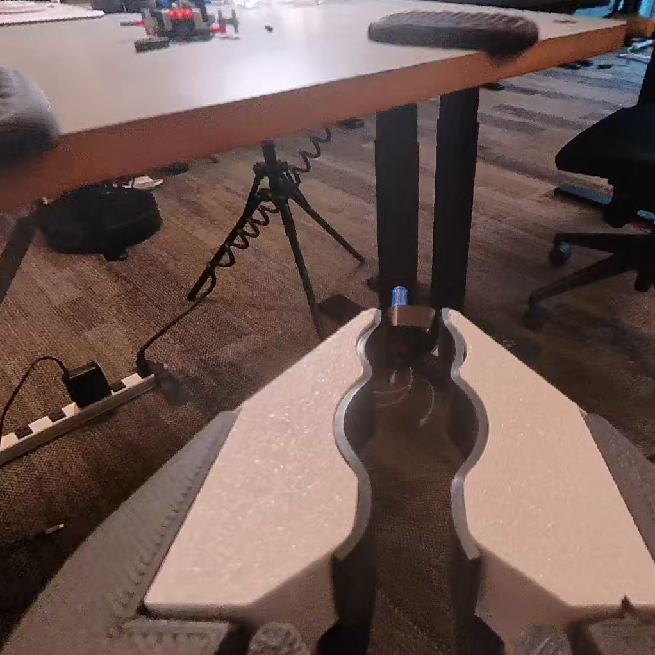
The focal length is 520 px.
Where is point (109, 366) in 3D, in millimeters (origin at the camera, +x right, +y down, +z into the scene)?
(-509, 108, 1367)

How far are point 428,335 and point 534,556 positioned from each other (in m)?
0.09

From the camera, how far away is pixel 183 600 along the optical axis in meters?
0.07

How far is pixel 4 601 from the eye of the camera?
0.89 metres

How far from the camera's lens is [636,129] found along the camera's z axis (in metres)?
1.16

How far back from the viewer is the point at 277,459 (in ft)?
0.28

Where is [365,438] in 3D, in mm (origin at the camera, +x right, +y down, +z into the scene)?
(9, 24, 108)

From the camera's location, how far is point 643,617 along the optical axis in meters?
0.06

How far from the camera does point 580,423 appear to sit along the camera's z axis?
3.39 inches

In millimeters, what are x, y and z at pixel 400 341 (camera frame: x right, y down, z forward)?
(22, 5, 147)

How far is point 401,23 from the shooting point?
0.57 meters

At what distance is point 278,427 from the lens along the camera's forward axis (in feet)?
0.31

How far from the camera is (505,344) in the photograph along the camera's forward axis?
128.1 centimetres
